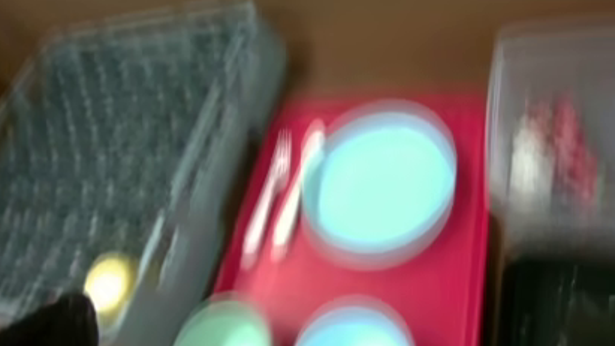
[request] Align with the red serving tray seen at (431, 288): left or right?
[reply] right
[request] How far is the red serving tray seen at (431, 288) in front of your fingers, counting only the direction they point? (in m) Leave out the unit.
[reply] 0.308
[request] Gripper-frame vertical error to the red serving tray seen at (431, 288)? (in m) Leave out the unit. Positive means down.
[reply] 0.268
